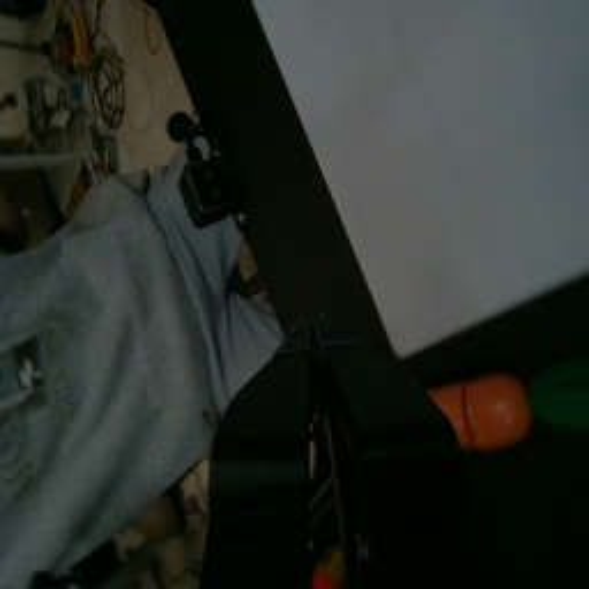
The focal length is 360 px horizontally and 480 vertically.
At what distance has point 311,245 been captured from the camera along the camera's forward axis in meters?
0.34

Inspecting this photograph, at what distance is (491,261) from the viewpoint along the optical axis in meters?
0.25

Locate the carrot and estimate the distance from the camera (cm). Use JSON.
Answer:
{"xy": [486, 415], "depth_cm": 25.3}

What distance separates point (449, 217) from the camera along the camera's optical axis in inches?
10.42

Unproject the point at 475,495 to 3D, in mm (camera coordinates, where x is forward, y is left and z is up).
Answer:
(284, -142, -121)

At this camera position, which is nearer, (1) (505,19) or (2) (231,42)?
(1) (505,19)

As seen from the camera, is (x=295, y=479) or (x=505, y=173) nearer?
(x=295, y=479)

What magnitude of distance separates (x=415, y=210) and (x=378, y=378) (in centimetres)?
20.9

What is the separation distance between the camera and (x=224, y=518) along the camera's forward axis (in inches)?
2.78

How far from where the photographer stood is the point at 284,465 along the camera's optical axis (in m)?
0.07

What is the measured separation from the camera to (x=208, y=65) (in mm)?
383

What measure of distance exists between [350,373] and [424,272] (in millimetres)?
206

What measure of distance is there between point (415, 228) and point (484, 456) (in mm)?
142

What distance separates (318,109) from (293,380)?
260 mm

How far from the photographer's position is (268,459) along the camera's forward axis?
0.07m

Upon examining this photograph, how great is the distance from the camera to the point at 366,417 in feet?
0.26

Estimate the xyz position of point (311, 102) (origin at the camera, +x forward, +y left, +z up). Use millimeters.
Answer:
(317, -13, 126)
